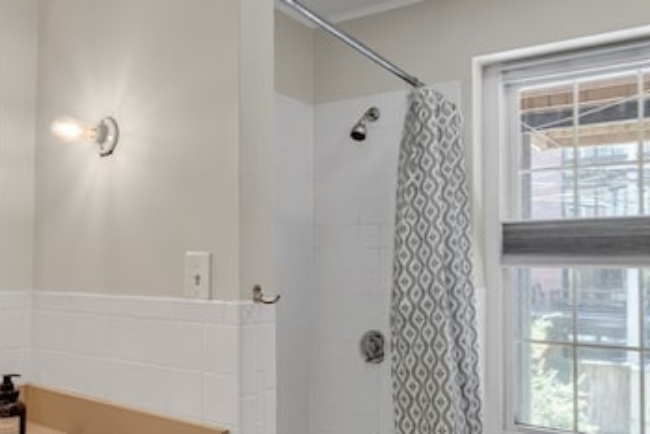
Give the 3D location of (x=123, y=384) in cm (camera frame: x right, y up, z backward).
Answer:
(-50, -42, -140)

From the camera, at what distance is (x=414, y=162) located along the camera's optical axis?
2.17 metres

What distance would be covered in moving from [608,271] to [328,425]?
4.70 feet

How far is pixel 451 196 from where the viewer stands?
221 centimetres

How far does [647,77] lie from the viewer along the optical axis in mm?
2343

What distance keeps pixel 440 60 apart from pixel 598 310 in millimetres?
1263

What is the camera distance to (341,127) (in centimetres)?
282

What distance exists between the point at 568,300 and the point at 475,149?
2.47 feet

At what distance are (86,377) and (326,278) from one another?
57.8 inches

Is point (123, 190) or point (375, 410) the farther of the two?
point (375, 410)

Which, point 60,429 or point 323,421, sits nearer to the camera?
point 60,429

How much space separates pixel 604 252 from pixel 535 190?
1.29 ft

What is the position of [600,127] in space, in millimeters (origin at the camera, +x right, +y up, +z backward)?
(1145, 366, -2423)

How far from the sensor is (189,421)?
1264mm

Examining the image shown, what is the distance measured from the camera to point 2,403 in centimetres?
130

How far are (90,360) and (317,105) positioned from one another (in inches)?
70.8

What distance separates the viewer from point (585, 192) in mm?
2411

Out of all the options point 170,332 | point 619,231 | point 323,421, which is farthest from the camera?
point 323,421

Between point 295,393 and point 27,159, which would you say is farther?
point 295,393

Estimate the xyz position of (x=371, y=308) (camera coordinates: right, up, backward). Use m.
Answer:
(0.22, -0.43, -2.66)

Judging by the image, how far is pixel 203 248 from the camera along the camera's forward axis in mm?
1289

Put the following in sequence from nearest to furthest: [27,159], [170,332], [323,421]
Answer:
1. [170,332]
2. [27,159]
3. [323,421]

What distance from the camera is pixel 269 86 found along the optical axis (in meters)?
1.36
